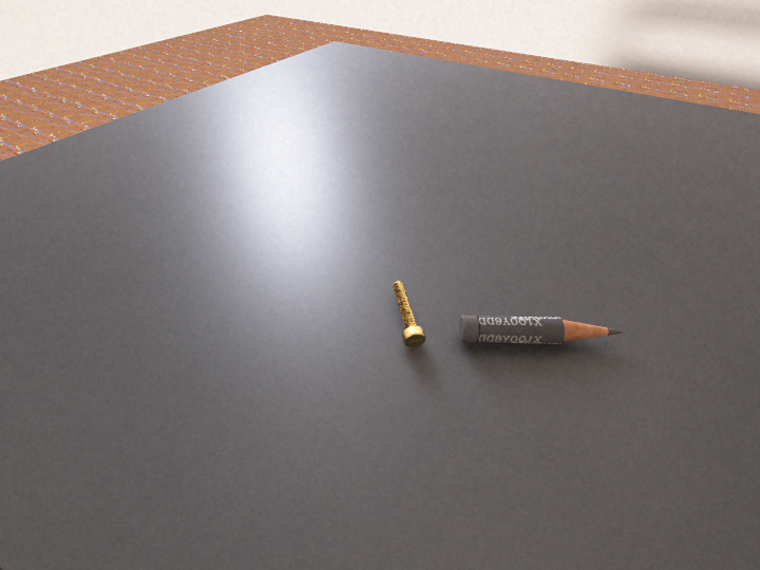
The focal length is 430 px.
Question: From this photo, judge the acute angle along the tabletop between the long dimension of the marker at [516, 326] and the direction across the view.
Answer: Roughly 1 deg.

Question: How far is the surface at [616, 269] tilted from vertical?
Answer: Roughly 90 deg.

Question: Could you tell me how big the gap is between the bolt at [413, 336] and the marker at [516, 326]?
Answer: Roughly 1 inch.

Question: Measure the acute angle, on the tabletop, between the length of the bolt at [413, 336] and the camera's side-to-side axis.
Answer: Roughly 80 deg.

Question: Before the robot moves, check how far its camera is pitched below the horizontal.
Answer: Roughly 42 deg.

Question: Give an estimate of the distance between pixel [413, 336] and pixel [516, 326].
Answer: Roughly 3 inches.

